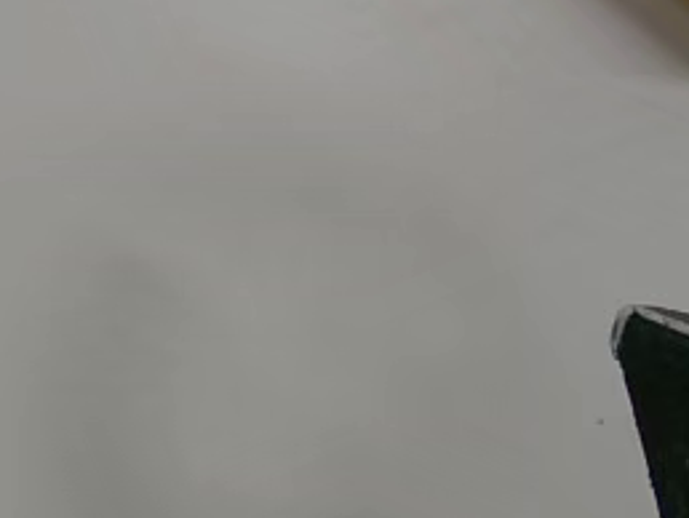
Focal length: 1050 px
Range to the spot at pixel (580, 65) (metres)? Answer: 0.177
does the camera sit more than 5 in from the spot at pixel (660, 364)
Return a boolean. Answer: false
